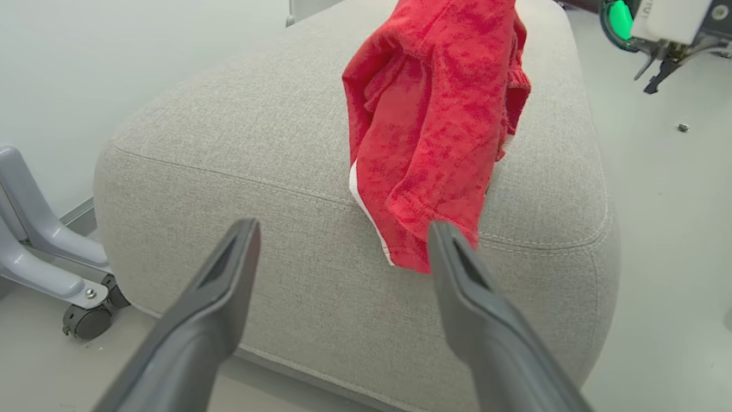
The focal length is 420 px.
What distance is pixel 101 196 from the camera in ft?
1.520

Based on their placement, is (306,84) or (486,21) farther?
(306,84)

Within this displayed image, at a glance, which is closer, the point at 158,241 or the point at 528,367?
the point at 528,367

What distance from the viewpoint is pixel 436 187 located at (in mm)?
254

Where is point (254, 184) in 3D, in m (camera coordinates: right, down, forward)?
(-0.106, -0.021, 0.401)

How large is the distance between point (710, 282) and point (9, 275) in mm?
1238

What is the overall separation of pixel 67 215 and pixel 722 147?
168.2 centimetres

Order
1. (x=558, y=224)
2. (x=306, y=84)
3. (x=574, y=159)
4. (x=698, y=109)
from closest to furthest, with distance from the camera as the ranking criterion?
(x=558, y=224) < (x=574, y=159) < (x=306, y=84) < (x=698, y=109)

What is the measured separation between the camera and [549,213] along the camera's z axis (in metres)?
0.366

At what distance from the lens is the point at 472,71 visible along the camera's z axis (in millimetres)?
245

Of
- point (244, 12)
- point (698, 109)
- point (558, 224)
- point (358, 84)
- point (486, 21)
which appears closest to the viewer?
point (486, 21)

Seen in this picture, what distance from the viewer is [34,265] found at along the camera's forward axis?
62.5cm

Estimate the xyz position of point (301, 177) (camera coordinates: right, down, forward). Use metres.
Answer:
(-0.060, -0.026, 0.397)

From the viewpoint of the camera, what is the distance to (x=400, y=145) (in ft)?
0.947

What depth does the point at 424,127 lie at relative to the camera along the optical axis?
0.254 meters

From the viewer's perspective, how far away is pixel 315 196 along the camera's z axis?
1.271ft

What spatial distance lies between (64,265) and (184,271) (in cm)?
37.2

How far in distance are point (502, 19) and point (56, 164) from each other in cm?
77.3

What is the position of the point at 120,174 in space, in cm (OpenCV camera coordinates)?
(-26.8, -3.5, 44.4)

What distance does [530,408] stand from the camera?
2.74 inches

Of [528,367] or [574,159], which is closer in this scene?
[528,367]

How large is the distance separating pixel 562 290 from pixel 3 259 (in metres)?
0.791

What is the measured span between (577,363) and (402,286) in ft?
0.550
